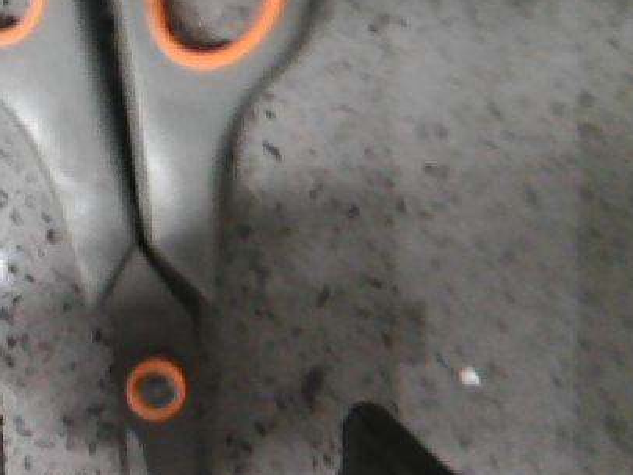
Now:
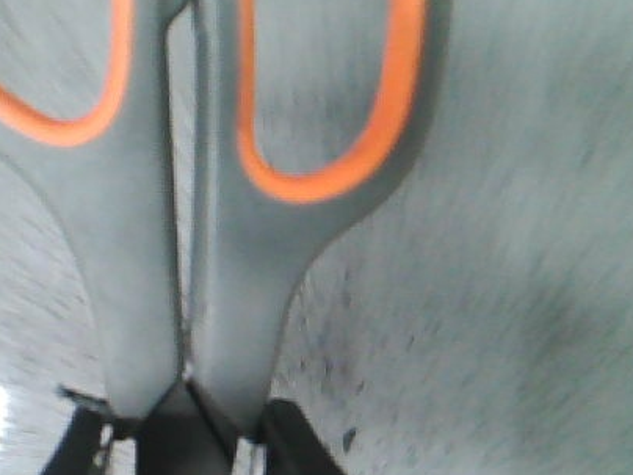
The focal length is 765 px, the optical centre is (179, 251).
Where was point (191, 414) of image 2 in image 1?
moved
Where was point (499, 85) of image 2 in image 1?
out of view
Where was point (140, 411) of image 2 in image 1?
moved
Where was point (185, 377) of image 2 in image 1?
moved
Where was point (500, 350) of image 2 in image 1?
[569, 189]
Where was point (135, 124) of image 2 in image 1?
moved
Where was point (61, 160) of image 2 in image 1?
moved
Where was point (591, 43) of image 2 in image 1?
out of view
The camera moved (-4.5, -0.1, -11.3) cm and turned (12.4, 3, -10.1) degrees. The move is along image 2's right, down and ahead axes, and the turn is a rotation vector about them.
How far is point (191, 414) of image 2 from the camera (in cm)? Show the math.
Match in image 1: it moved, so can't triangulate
Depth by eye: about 10.5 cm
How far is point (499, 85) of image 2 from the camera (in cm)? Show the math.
Match in image 1: out of view, so can't triangulate
Depth by eye: about 25.4 cm
